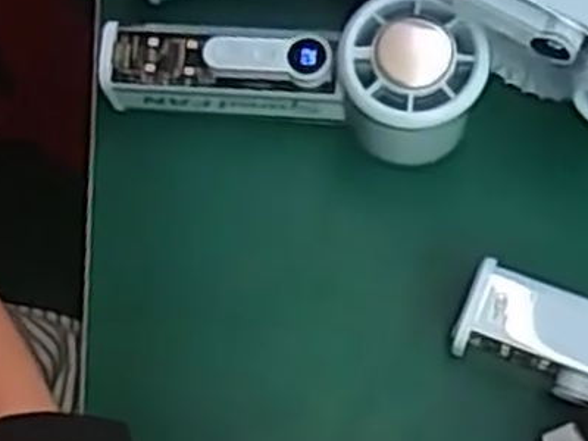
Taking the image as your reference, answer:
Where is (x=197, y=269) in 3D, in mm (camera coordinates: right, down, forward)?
(-41, 21, 465)

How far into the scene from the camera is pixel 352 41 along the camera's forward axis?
424 millimetres

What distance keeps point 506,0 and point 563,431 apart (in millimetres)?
165

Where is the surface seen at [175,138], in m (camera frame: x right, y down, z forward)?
(-0.051, -0.035, 0.468)

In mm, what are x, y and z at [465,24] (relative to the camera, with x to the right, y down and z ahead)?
(65, -74, 414)

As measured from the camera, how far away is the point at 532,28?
403 mm

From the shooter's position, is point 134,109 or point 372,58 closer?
point 372,58

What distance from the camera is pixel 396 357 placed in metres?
0.45

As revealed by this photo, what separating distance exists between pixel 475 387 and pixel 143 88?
18.1cm

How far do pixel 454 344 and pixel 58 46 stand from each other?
0.82 metres

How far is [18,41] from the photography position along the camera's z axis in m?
1.15

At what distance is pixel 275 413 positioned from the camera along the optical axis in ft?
1.47

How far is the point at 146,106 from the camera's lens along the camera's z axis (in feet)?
1.51

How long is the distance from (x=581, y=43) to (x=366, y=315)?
0.457ft

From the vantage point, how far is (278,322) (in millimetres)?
459

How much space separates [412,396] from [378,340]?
0.03 m

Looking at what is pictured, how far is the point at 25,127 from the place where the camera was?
1169 millimetres

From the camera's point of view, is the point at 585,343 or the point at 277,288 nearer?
the point at 585,343

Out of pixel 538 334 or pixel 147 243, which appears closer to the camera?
pixel 538 334

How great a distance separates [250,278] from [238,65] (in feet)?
0.30

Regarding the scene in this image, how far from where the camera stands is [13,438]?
1.109 ft
